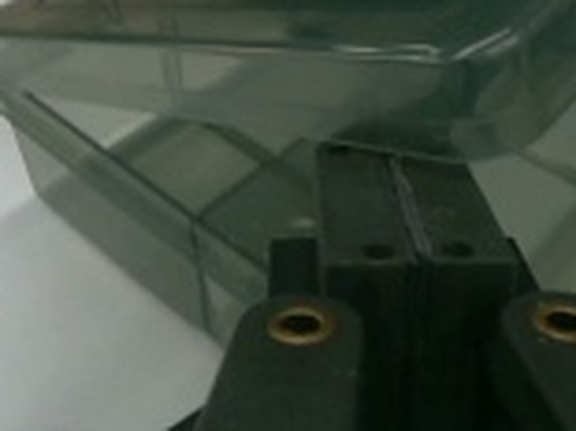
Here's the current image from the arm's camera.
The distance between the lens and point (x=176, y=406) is 6.5 in.
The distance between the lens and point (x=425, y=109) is 3.5 in.
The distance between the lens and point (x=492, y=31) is 3.3 in.
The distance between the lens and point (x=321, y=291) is 3.1 in.
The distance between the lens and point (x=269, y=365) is 2.6 in.
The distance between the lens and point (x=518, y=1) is 3.5 in.
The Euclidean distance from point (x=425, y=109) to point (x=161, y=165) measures 4.9 in.
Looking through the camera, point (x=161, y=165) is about 8.0 in away.
